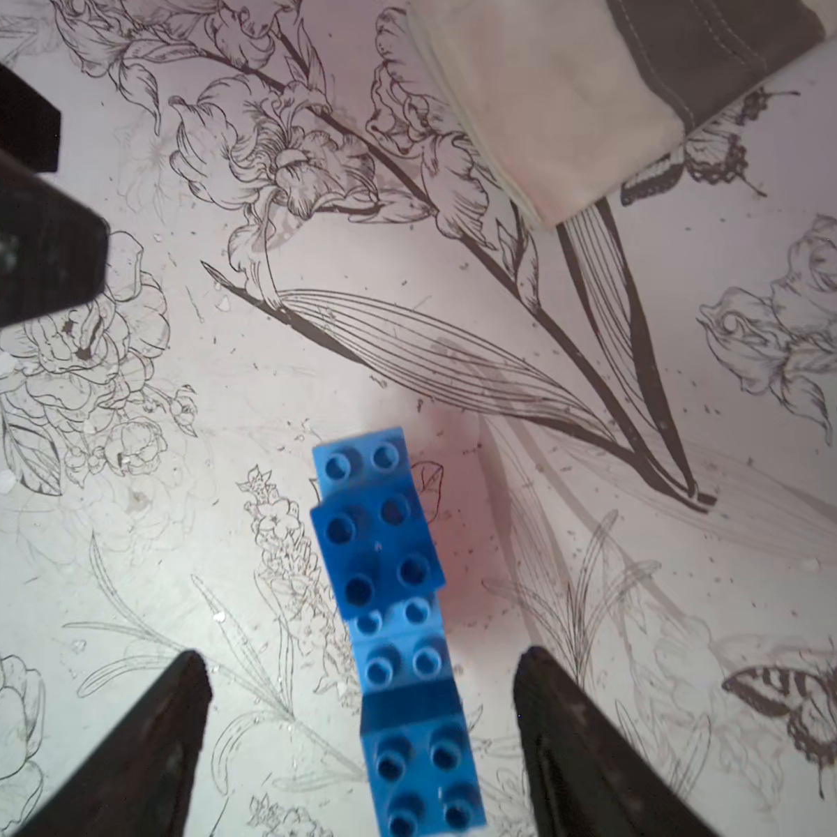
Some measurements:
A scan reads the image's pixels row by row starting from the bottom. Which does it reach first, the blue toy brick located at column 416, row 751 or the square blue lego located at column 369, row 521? The blue toy brick.
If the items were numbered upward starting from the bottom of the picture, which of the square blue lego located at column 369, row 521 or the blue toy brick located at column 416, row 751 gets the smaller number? The blue toy brick.
